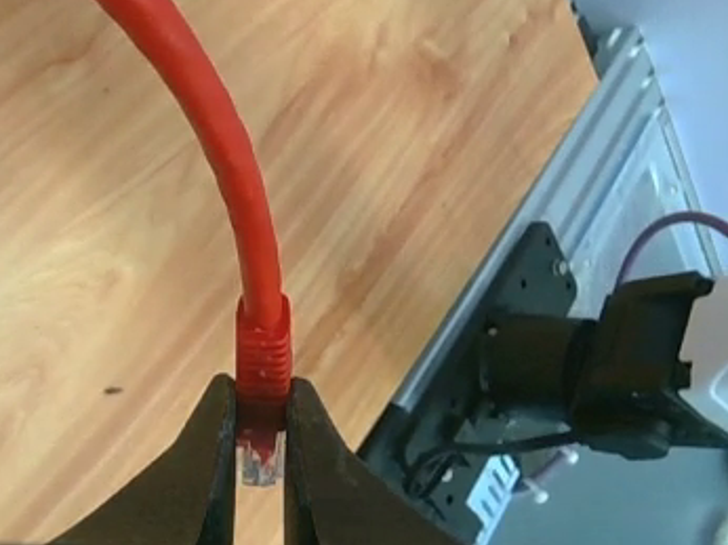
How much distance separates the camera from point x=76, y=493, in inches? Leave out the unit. 12.6
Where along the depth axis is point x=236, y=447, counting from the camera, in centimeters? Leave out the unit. 10.4
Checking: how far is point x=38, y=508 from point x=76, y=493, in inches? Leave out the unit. 0.7
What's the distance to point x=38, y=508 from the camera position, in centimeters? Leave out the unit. 30.7
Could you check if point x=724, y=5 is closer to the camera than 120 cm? Yes.
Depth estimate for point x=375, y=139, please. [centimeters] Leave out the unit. 44.7
